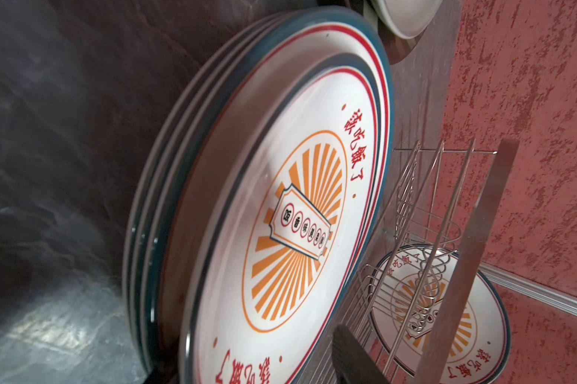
Is the plate at [480, 350] right of the gripper or left of it? Answer: right
Estimate how much forward motion is left before the fingertips draw level with the plate at [480, 350]. (Unit: mm) Leave out the unit. Answer: 150
Which vertical way does the arm shift, in its camera's picture, to aim straight at the plate at [480, 350]? Answer: down
